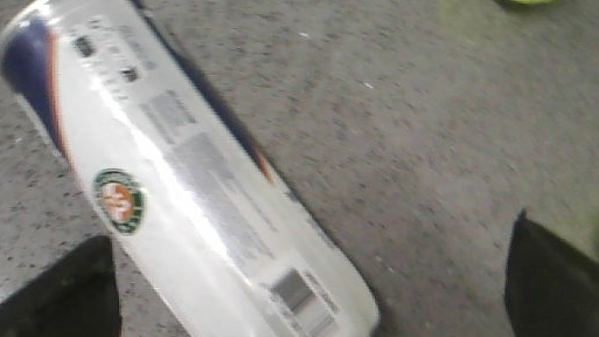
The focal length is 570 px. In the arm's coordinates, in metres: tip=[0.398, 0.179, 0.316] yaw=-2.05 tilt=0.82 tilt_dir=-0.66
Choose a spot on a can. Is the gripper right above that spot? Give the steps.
Can: pixel (271, 301)
Spot straight below the gripper: (258, 329)
Offset right in the image ≈ 0.005 m
Offset up in the image ≈ 0.010 m
Image right, in the arm's axes = (cos(yaw), sin(yaw)) = (cos(-2.05), sin(-2.05)) = (-0.461, -0.887)
Image up, in the arm's axes = (-sin(yaw), cos(yaw)) = (0.887, -0.461)
Move = offset right × image right + offset up × image up = 0.005 × (-0.461, -0.887) + 0.010 × (0.887, -0.461) = (0.007, -0.009) m
Target = tip + move = (0.398, 0.179) + (0.007, -0.009) = (0.405, 0.170) m
Length of the move = √(0.007² + (-0.009)²) = 0.011 m
Lined up (within 0.02 m)? 0.011 < 0.02, so yes
